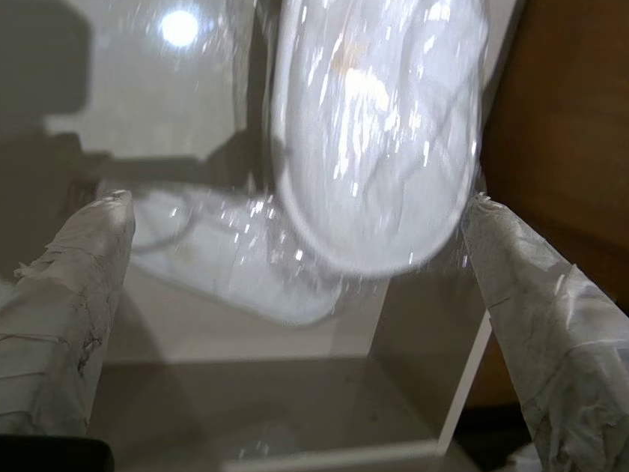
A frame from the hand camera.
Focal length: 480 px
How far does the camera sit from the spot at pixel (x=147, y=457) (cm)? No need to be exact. 40 centimeters.
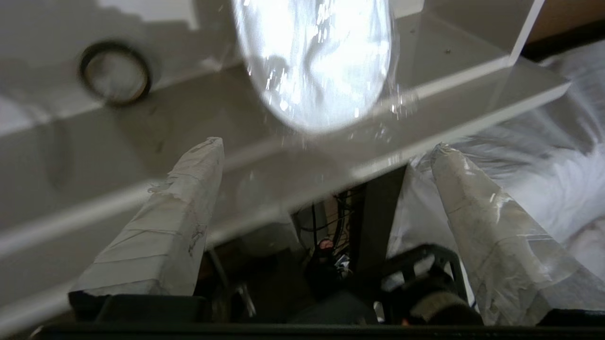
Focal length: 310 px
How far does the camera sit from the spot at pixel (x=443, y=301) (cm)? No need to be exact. 38 centimeters.
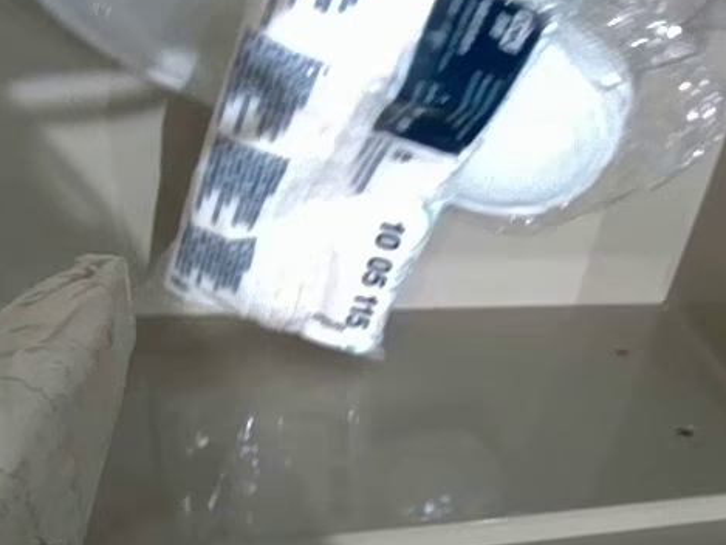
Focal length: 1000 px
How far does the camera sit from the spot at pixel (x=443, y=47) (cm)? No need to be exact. 32 centimeters.
